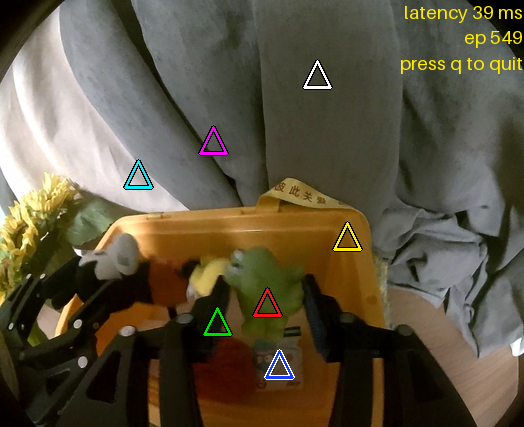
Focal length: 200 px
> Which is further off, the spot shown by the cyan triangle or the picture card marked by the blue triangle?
The spot shown by the cyan triangle is farther.
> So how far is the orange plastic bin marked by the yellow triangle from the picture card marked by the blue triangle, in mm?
Best guess: 144 mm.
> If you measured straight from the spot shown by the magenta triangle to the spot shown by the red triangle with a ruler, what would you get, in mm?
It comes to 145 mm.
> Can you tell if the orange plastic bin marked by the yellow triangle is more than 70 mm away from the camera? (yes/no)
yes
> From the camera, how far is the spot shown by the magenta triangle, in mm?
Maybe 169 mm.
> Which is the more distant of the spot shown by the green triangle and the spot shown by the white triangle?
The spot shown by the white triangle, it's more distant.
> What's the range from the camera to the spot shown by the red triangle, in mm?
Somewhere near 93 mm.
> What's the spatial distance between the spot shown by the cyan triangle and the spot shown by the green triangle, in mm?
Around 292 mm, point to point.
